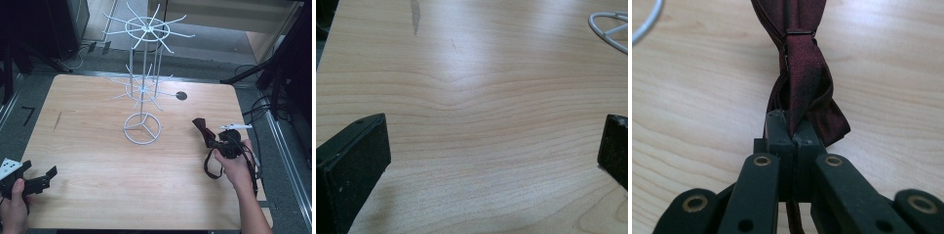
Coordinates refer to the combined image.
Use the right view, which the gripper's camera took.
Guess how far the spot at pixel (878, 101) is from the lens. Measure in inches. 6.9
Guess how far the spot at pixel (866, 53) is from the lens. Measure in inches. 7.5
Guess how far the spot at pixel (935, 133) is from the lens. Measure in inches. 6.6
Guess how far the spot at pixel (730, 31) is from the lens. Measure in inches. 7.8
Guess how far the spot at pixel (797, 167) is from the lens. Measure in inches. 3.2
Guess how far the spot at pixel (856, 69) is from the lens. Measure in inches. 7.3
